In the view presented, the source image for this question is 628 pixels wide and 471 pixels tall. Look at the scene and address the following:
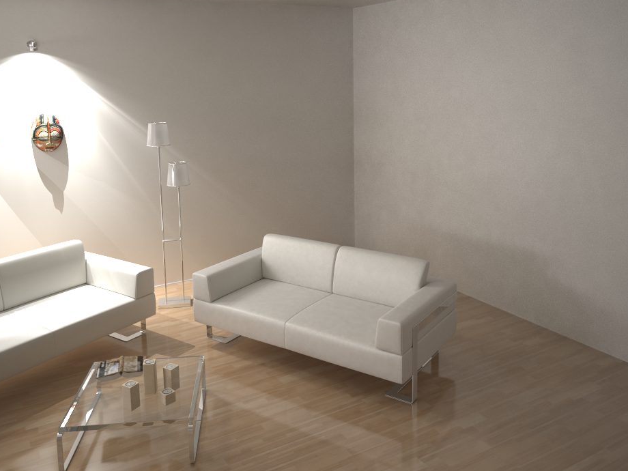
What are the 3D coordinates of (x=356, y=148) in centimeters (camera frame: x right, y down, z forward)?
(49, -101, 686)

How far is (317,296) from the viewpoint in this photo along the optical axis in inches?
182

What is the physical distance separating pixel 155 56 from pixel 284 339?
3.01 metres

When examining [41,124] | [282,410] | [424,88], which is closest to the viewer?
[282,410]

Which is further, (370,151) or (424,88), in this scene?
(370,151)

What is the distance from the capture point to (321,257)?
4720mm

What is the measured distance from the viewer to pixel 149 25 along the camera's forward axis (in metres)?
5.41

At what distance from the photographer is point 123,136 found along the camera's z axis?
218 inches

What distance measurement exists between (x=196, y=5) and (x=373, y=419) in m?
4.07

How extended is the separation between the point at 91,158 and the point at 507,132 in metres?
3.70

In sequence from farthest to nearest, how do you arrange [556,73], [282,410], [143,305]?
[143,305] > [556,73] > [282,410]

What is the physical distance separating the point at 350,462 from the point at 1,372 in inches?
87.6

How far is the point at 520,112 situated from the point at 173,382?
3318 millimetres

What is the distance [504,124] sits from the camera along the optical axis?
4955 millimetres

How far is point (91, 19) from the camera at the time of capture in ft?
16.9

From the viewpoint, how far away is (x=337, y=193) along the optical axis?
6.93 meters

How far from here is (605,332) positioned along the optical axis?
178 inches

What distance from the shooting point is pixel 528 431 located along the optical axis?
12.0 feet

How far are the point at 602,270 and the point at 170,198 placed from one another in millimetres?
3859

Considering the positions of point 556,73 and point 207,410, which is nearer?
point 207,410

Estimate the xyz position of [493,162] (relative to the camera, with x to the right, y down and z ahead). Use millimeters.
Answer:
(1551, -632, 5128)

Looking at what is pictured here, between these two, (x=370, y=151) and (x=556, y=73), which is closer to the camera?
(x=556, y=73)

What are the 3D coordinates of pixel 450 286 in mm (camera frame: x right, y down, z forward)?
(956, 349, 4299)
